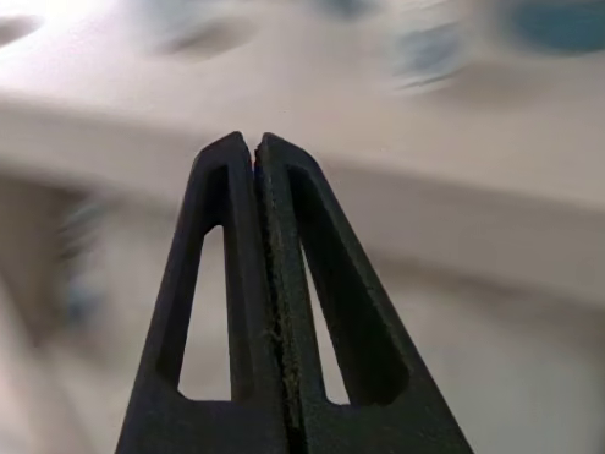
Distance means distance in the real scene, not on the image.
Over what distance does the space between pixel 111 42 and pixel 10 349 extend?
1.734ft

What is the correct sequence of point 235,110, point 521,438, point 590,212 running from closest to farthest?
point 590,212, point 235,110, point 521,438

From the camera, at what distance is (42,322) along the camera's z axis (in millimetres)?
1174

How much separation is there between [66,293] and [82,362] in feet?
0.39

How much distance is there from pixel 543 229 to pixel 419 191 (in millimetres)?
92

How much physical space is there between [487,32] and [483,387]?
14.84 inches

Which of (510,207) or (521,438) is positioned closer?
(510,207)

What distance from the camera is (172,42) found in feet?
2.62

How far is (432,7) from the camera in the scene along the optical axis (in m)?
0.64

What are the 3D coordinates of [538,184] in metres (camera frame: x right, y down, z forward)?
(0.167, -0.032, 0.606)

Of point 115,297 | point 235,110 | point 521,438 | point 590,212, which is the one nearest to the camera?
point 590,212

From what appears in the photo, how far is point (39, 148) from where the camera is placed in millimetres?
818

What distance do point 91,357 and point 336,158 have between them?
670mm

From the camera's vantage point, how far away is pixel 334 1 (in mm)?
831

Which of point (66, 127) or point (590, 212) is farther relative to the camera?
point (66, 127)

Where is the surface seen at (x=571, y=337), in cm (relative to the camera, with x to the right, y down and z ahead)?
(27.4, 11.3, 88.1)

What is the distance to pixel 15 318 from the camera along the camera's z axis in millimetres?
1119

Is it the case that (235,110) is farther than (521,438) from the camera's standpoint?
No

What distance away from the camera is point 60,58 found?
0.84 metres

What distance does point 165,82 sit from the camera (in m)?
0.77

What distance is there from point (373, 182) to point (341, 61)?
0.17 metres

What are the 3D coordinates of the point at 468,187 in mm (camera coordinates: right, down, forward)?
(120, -30, 614)

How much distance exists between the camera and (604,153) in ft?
2.05
